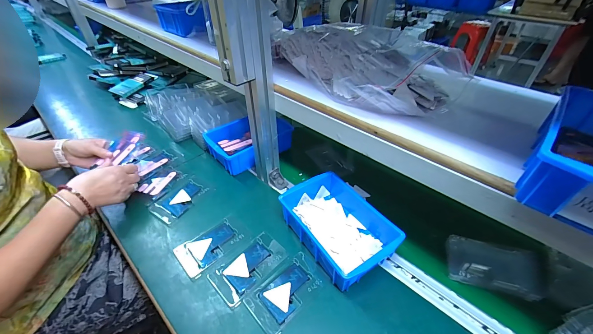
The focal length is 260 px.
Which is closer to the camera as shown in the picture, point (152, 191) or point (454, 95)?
point (454, 95)

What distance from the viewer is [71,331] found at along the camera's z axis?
0.544 m

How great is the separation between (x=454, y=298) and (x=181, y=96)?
2.706 ft

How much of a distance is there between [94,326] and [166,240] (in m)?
0.284

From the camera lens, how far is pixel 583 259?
27.2cm

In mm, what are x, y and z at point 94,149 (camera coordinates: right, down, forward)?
(-452, -40, 586)

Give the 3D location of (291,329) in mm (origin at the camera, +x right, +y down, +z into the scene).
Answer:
(-7, 238, 384)

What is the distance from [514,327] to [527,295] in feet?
0.180

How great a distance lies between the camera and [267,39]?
43.9 centimetres

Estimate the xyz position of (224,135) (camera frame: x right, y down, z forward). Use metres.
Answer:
(-0.187, -0.081, 0.678)

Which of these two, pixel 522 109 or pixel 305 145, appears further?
pixel 305 145

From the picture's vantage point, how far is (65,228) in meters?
0.457

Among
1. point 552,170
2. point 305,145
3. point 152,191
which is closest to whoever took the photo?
point 552,170

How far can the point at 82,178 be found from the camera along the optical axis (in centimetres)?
47.9

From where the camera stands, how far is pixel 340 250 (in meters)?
0.452

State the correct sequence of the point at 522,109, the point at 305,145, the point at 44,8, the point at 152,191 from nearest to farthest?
the point at 522,109
the point at 152,191
the point at 305,145
the point at 44,8

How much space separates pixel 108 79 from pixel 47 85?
1636mm

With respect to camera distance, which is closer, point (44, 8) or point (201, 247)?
point (201, 247)

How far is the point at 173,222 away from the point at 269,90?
32.5cm

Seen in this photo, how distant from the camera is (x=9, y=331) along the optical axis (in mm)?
492

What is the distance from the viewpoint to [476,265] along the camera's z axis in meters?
0.445

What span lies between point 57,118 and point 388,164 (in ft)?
9.023

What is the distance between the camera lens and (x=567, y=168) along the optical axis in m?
0.217
